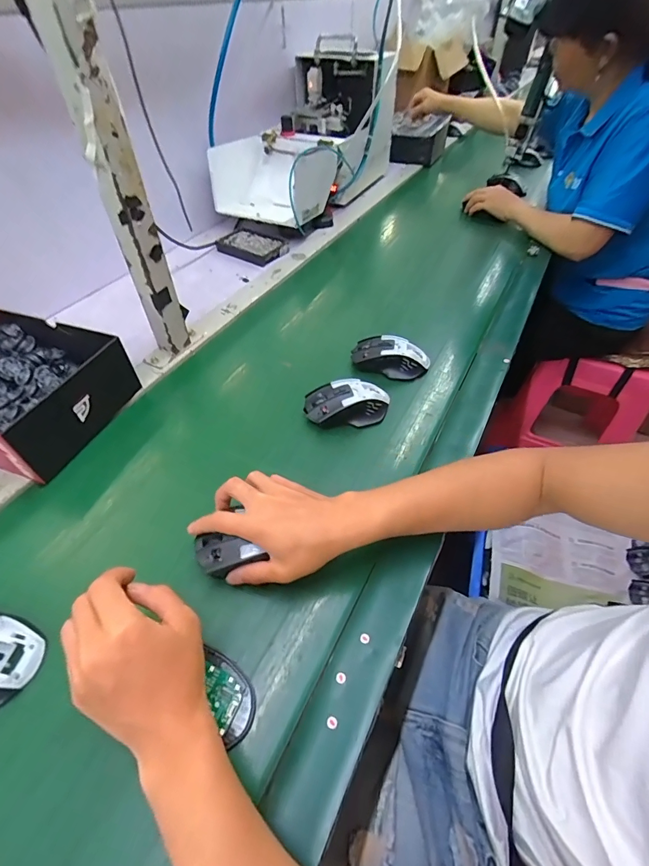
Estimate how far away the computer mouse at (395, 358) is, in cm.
60.3
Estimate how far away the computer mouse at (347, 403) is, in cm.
53.9
